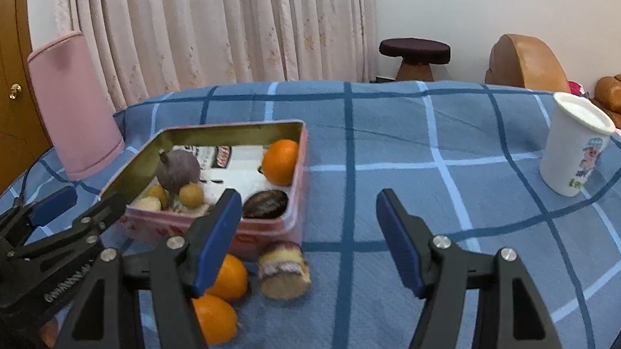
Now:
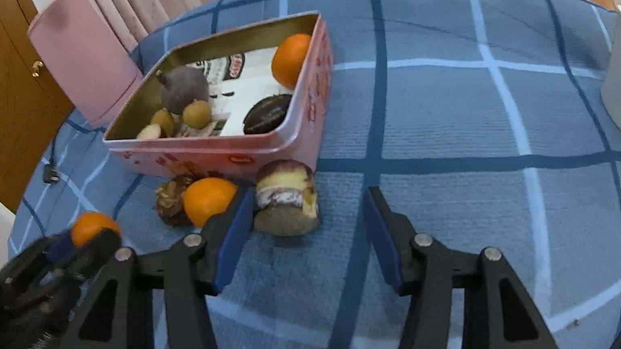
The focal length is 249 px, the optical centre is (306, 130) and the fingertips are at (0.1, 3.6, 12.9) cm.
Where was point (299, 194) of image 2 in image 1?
[298, 266]
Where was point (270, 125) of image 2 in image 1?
[269, 214]
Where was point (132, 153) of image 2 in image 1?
[130, 219]
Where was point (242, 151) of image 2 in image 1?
[248, 232]
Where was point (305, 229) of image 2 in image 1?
[299, 293]
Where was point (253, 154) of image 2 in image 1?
[257, 235]
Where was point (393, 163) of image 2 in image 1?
[363, 245]
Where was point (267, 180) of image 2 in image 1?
[271, 255]
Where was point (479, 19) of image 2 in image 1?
[433, 127]
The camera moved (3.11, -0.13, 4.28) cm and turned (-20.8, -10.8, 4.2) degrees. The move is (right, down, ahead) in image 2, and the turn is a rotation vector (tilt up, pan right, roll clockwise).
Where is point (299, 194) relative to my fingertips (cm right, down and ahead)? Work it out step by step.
Same point in image 1: (298, 266)
Lens distortion: noticeable, but triangulation still works here
With the camera's turn undone = (298, 266) rotated by (20.8, 10.8, -4.2) degrees = (350, 164)
Shift in x = 350 - 299 = 51 px
Pixels from centre = 350 - 306 = 44 px
Depth = (focal length × move right - pixels from centre × move ahead) / shift = (249 × 3.11 - 44 × 4.28) / 51 = (774.39 - 188.32) / 51 = 586.07 / 51 = 11.5 cm
Right of the camera = (x - centre x) × depth / focal length = (299 - 306) × 11.5 / 249 = -0.3 cm
Down from the camera = (y - centre y) × depth / focal length = (194 - 130) × 11.5 / 249 = 3.0 cm
Offset = (right, down, depth) - fingertips = (-0.3, 3.0, 11.5) - (0.1, 3.6, 12.9) = (-0.4, -0.6, -1.4) cm
Between the fingers? yes
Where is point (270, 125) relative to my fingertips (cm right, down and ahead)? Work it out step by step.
Same point in image 1: (269, 214)
Lens distortion: small
With the camera's turn undone = (269, 214) rotated by (20.8, 10.8, -4.2) degrees = (320, 121)
Shift in x = 320 - 270 = 50 px
Pixels from centre = 320 - 306 = 14 px
Depth = (focal length × move right - pixels from centre × move ahead) / shift = (249 × 3.11 - 14 × 4.28) / 50 = (774.39 - 59.92) / 50 = 714.47 / 50 = 14.3 cm
Right of the camera = (x - centre x) × depth / focal length = (270 - 306) × 14.3 / 249 = -2.1 cm
Down from the camera = (y - centre y) × depth / focal length = (125 - 130) × 14.3 / 249 = -0.3 cm
Offset = (right, down, depth) - fingertips = (-2.1, -0.3, 14.3) - (0.1, 3.6, 12.9) = (-2.2, -3.9, 1.4) cm
Between the fingers? no
